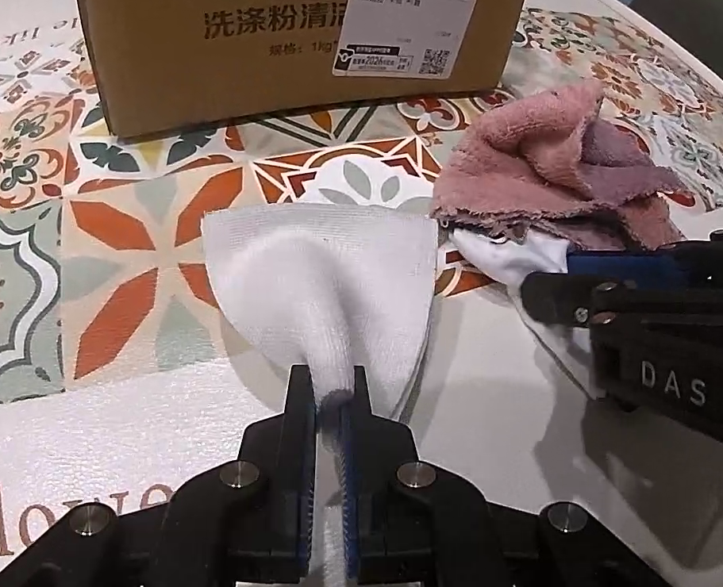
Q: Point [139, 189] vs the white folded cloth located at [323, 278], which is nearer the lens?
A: The white folded cloth located at [323, 278].
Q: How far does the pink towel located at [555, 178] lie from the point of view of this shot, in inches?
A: About 8.0 inches.
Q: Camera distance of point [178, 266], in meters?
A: About 0.177 meters.
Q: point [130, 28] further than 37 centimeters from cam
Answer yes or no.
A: No.
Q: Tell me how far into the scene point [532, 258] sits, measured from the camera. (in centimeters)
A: About 17.8 centimeters.
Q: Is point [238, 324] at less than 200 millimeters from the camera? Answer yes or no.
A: Yes.
